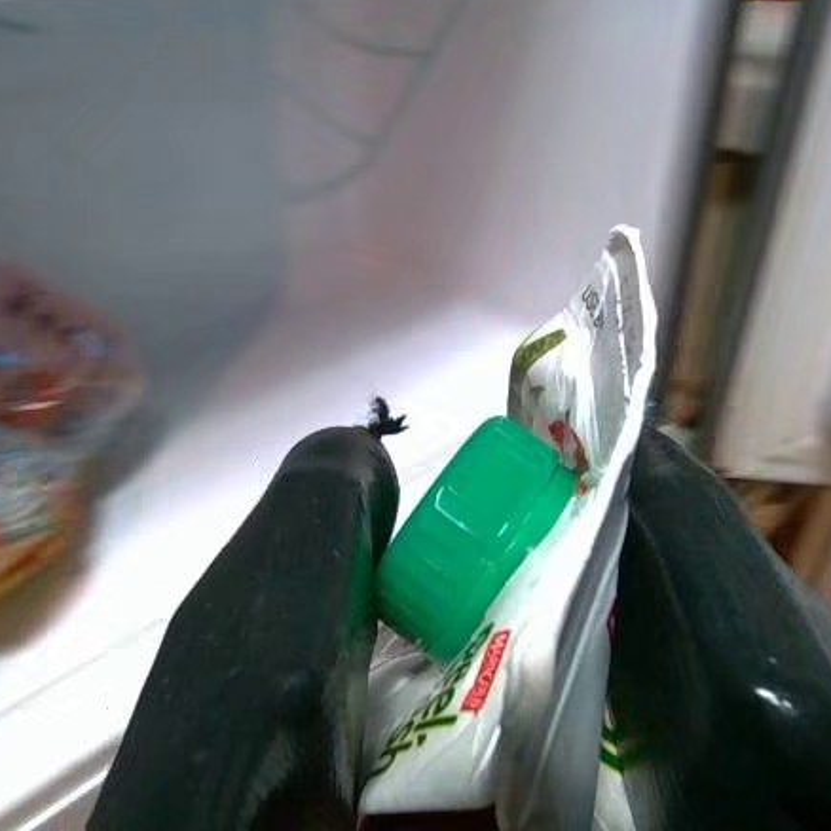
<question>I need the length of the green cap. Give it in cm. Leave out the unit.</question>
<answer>2.5</answer>
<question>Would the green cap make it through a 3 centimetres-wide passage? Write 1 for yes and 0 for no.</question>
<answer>1</answer>
